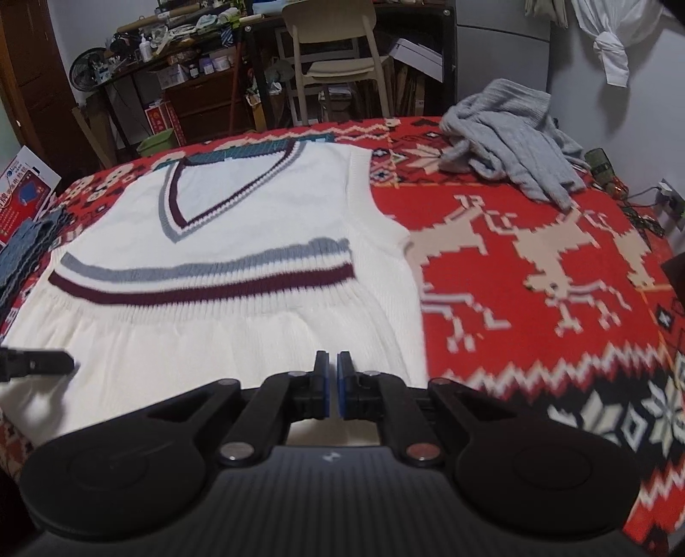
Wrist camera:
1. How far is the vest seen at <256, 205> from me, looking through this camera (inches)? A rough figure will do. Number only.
12
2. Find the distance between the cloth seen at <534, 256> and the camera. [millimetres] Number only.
211
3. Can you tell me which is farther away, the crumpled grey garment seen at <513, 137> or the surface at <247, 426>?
crumpled grey garment seen at <513, 137>
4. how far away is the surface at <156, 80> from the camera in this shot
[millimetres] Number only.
1730
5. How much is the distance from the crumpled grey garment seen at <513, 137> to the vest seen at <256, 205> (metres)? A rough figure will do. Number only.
0.29
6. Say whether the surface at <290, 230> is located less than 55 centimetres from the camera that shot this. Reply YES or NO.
YES
